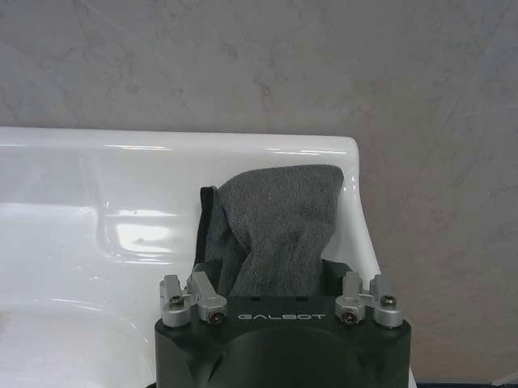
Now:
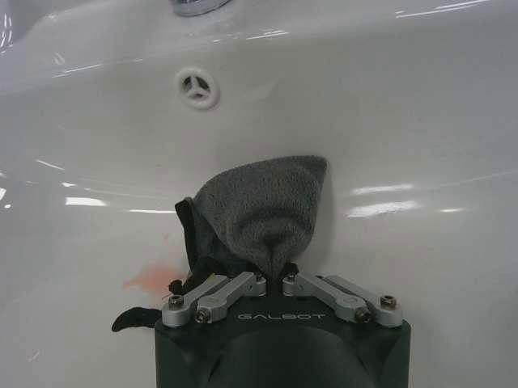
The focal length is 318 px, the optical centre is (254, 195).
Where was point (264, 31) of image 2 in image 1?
out of view
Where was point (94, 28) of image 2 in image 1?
out of view
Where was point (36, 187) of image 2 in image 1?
out of view
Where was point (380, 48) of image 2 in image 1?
out of view
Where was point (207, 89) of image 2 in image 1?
out of view
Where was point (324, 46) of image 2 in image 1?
out of view
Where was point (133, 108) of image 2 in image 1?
out of view
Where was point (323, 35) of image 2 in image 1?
out of view
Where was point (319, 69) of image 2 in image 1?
out of view
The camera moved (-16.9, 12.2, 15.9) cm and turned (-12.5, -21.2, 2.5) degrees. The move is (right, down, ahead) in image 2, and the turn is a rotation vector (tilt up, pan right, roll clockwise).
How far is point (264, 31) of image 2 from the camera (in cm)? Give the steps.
In image 1: out of view, so can't triangulate
Depth ≈ 16.8 cm
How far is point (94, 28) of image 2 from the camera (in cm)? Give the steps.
In image 1: out of view, so can't triangulate
Depth ≈ 21.7 cm
